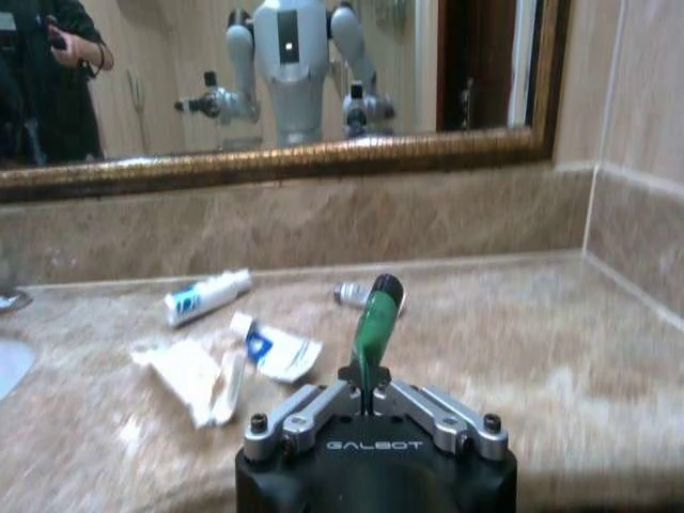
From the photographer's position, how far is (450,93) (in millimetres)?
1593

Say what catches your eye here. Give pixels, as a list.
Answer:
- small green tube (370, 326)

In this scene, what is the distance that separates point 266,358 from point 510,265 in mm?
440

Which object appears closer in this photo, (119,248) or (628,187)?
(628,187)

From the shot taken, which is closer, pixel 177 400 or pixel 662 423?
pixel 662 423

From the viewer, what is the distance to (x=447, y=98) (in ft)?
5.244

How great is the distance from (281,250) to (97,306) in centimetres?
33.4

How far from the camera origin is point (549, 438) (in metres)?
0.334

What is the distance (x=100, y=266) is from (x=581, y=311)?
32.92 inches

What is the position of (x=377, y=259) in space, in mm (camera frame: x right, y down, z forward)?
(60, -7, 647)

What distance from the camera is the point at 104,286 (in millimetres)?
674

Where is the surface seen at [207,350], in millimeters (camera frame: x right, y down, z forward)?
(-193, 90, 486)

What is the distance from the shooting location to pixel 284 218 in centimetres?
63.9

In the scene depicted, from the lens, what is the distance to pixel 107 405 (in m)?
0.412

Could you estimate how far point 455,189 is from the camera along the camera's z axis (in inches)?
24.17

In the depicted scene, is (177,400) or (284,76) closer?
(177,400)

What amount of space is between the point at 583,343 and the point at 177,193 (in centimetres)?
66.6

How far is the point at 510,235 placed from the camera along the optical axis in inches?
24.65
